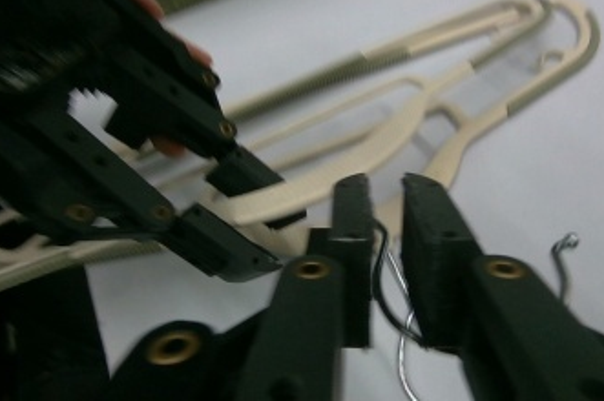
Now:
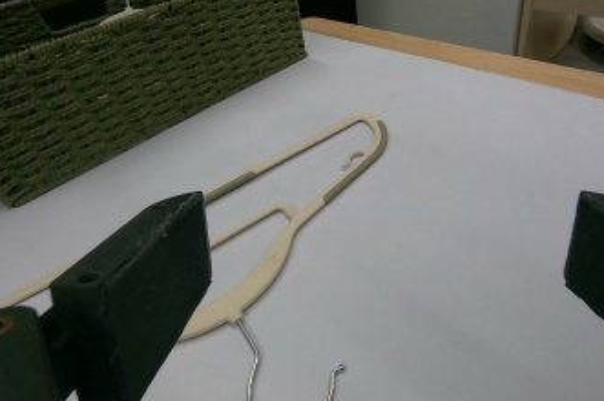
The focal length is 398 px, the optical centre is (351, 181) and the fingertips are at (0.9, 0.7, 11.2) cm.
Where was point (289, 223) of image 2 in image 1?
[457, 132]
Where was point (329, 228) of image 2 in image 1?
[512, 151]
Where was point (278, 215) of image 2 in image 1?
[439, 118]
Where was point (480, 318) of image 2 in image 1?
out of view
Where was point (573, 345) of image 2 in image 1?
out of view
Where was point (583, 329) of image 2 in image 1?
out of view
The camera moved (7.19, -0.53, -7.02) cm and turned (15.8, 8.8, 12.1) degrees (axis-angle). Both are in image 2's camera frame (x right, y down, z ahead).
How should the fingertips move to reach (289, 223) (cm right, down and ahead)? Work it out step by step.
In image 1: (457, 132)
Lens distortion: small
Without the rotation = (457, 132) rotated by (-15.8, -8.8, -12.1) degrees = (393, 227)
Shift in x = 393 - 289 = 104 px
Pixels from centre = 393 - 351 = 42 px
Depth = (focal length × move right - pixels from centre × move ahead) / shift = (398 × 7.19 - 42 × (-7.02)) / 104 = (2861.62 - (-294.84)) / 104 = 3156.46 / 104 = 30.4 cm
Right of the camera = (x - centre x) × depth / focal length = (289 - 351) × 30.4 / 398 = -4.7 cm
Down from the camera = (y - centre y) × depth / focal length = (223 - 181) × 30.4 / 398 = 3.2 cm
Offset = (right, down, depth) - fingertips = (-4.7, 3.2, 30.4) - (0.9, 0.7, 11.2) = (-5.6, 2.5, 19.2) cm
Would closing now pinch that exact spot? no
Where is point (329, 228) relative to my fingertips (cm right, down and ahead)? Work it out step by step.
In image 1: (512, 151)
Lens distortion: small
Without the rotation = (512, 151) rotated by (-15.8, -8.8, -12.1) degrees = (447, 234)
Shift in x = 447 - 329 = 118 px
Pixels from centre = 447 - 351 = 96 px
Depth = (focal length × move right - pixels from centre × move ahead) / shift = (398 × 7.19 - 96 × (-7.02)) / 118 = (2861.62 - (-673.92)) / 118 = 3535.54 / 118 = 30.0 cm
Right of the camera = (x - centre x) × depth / focal length = (329 - 351) × 30.0 / 398 = -1.7 cm
Down from the camera = (y - centre y) × depth / focal length = (228 - 181) × 30.0 / 398 = 3.5 cm
Offset = (right, down, depth) - fingertips = (-1.7, 3.5, 30.0) - (0.9, 0.7, 11.2) = (-2.6, 2.8, 18.8) cm
Would closing now pinch that exact spot? no
